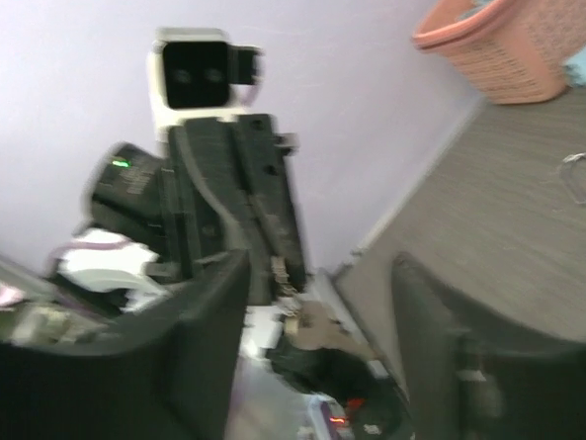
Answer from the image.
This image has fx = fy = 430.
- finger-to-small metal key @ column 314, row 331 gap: 40.5 cm
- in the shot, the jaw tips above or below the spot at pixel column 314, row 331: above
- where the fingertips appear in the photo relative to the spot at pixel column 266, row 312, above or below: above
